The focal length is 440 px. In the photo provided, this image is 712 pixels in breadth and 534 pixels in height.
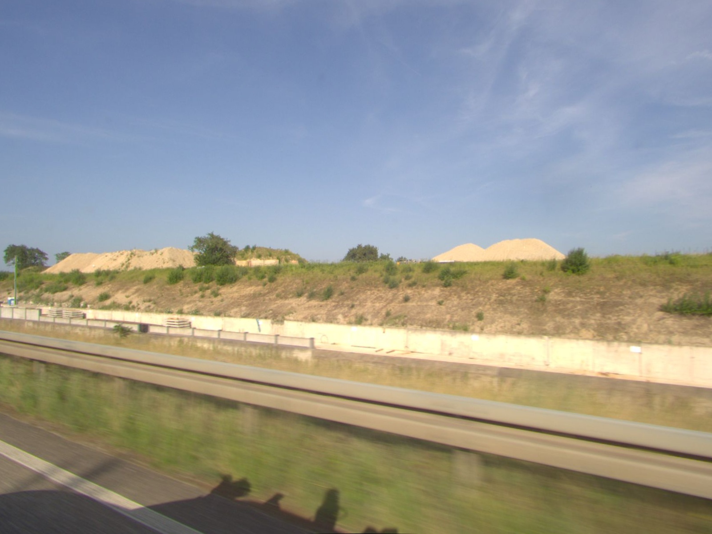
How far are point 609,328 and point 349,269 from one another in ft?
106

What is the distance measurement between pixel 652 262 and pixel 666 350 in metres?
20.7

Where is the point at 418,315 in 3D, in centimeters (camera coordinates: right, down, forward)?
(615, 462, 4335)

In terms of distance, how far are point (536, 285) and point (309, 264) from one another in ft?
107

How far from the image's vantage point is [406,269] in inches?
2108

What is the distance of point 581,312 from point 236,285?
4601 centimetres

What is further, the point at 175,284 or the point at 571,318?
the point at 175,284

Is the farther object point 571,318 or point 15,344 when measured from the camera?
point 571,318

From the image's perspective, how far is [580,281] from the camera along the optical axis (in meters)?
41.5

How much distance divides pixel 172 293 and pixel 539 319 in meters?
53.9

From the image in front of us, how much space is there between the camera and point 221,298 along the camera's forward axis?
60.9 meters

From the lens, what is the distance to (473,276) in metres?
48.5

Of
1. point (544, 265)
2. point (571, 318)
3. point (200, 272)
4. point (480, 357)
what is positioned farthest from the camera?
point (200, 272)

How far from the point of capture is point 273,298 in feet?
185

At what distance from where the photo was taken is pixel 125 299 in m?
73.3

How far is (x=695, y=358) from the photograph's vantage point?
2378 centimetres

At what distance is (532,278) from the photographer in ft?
146

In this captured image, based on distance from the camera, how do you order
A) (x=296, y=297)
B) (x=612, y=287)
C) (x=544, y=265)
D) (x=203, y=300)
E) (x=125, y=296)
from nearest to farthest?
(x=612, y=287), (x=544, y=265), (x=296, y=297), (x=203, y=300), (x=125, y=296)

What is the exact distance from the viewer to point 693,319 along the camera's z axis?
3266 cm

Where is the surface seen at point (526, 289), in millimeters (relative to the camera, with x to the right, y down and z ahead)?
(16828, 2113, 42890)

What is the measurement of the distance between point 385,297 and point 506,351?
21235mm

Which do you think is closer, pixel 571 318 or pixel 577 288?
pixel 571 318

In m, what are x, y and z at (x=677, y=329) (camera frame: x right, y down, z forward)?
(23.85, 4.43, 32.11)
